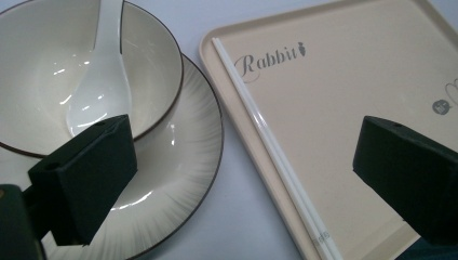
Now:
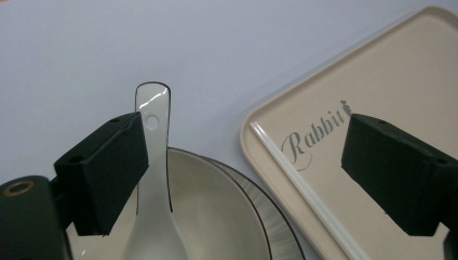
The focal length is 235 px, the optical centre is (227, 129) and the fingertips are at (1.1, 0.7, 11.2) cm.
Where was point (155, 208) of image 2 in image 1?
[107, 47]
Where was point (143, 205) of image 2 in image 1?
[99, 43]
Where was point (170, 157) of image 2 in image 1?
[126, 10]
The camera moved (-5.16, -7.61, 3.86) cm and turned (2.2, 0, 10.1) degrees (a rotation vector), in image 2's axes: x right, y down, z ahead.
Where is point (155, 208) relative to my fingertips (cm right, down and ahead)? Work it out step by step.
Match in image 1: (107, 47)
Lens distortion: small
With the camera's turn undone = (107, 47) rotated by (-2.2, 0, -10.1) degrees = (97, 79)
Parallax in y = 79 - 208 = -129 px
Pixels from centre = 79 - 129 = -50 px
Depth = (focal length * move down - pixels from centre * move ahead) / parallax = (235 * (-7.61) - (-50) * 3.86) / (-129) = (-1788.35 - (-193)) / (-129) = -1595.35 / (-129) = 12.4 cm
Right of the camera = (x - centre x) * depth / focal length = (155 - 227) * 12.4 / 235 = -3.8 cm
Down from the camera = (y - centre y) * depth / focal length = (208 - 129) * 12.4 / 235 = 4.2 cm
Offset = (right, down, depth) - fingertips = (-3.8, 4.2, 12.4) - (1.1, 0.7, 11.2) = (-4.9, 3.5, 1.2) cm
Would the fingertips close on that exact spot? no
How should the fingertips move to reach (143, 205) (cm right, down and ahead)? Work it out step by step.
Match in image 1: (99, 43)
Lens distortion: small
With the camera's turn undone = (99, 43) rotated by (-2.2, 0, -10.1) degrees = (88, 76)
Parallax in y = 76 - 205 = -129 px
Pixels from centre = 76 - 129 = -53 px
Depth = (focal length * move down - pixels from centre * move ahead) / parallax = (235 * (-7.61) - (-53) * 3.86) / (-129) = (-1788.35 - (-204.58)) / (-129) = -1583.77 / (-129) = 12.3 cm
Right of the camera = (x - centre x) * depth / focal length = (143 - 227) * 12.3 / 235 = -4.4 cm
Down from the camera = (y - centre y) * depth / focal length = (205 - 129) * 12.3 / 235 = 4.0 cm
Offset = (right, down, depth) - fingertips = (-4.4, 4.0, 12.3) - (1.1, 0.7, 11.2) = (-5.5, 3.3, 1.1) cm
Would the fingertips close on that exact spot? no
